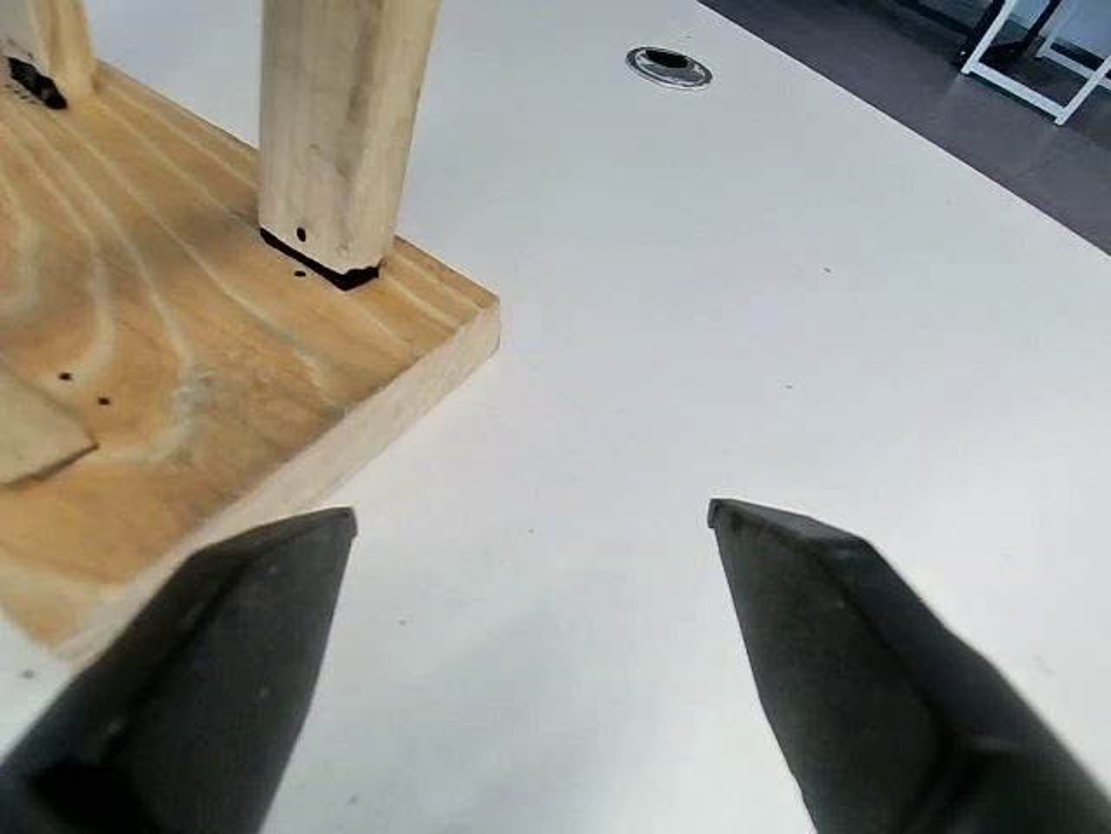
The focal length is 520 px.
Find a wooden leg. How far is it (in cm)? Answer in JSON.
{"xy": [344, 61], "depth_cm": 13.9}
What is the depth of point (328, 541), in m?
0.091
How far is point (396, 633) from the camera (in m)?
0.140
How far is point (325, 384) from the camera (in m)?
0.156
